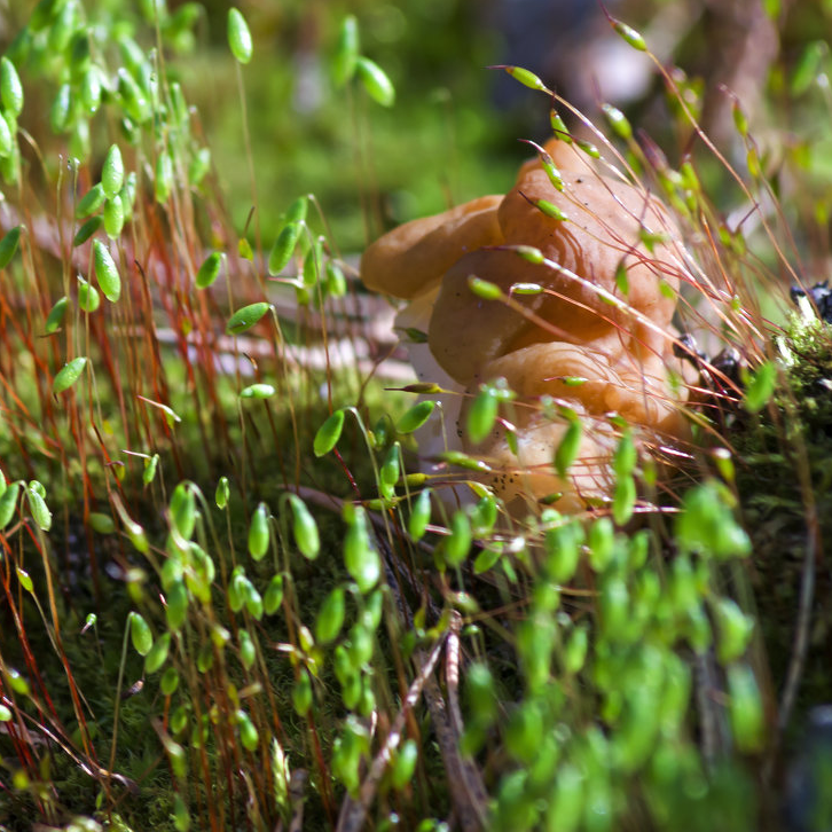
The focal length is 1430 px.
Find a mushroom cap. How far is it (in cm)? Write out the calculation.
Pixel: (563, 295)
Edge pixels: (430, 347), (667, 216)
Apparent size = √((667 - 430)² + (347 - 216)²) = 271 px
Real size ≈ 1.7 cm
Depth = focal length × real size / apparent size = 1430 × 1.7 / 271 = 9.0 cm
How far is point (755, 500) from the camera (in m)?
0.083
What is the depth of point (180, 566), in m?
0.075
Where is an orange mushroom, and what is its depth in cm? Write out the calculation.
Pixel: (546, 322)
Edge pixels: (504, 196), (606, 495)
Apparent size = √((606 - 504)² + (495 - 196)²) = 316 px
Real size ≈ 2.0 cm
Depth = focal length × real size / apparent size = 1430 × 2.0 / 316 = 9.1 cm
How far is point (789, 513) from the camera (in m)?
0.082
